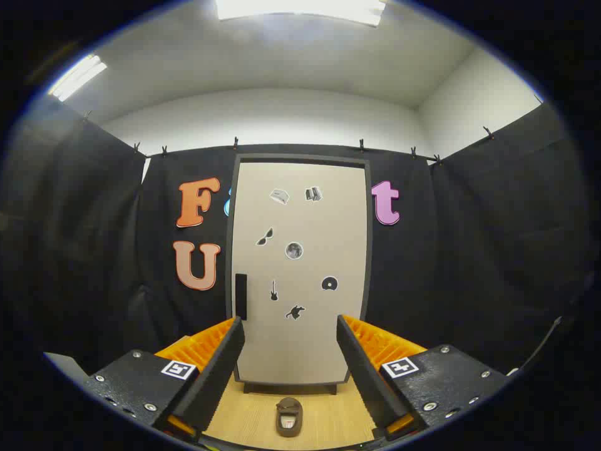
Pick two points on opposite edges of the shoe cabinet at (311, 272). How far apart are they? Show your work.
Actual size: about 36.3 cm
Opposite edges: (231, 270), (369, 275)
Apparent size = sqrt((369 - 231)^2 + (275 - 270)^2) = 138 px
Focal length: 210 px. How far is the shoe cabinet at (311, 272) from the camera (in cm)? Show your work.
Distance = focal length * actual size / apparent size = 210 * 36.3 / 138 = 55.2 cm
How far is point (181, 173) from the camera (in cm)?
118.4
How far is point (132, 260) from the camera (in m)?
1.037
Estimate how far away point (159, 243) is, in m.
1.120
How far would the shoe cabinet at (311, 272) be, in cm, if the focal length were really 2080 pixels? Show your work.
Distance = focal length * actual size / apparent size = 2080 * 36.3 / 138 = 547.1 cm
